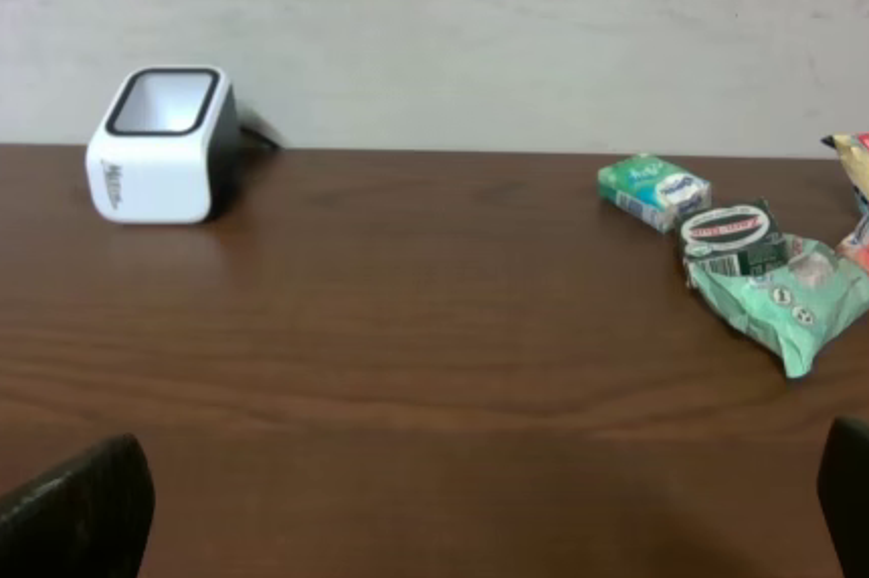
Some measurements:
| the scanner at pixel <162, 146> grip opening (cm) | 10.6 |
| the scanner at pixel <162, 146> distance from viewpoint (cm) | 45.7 |
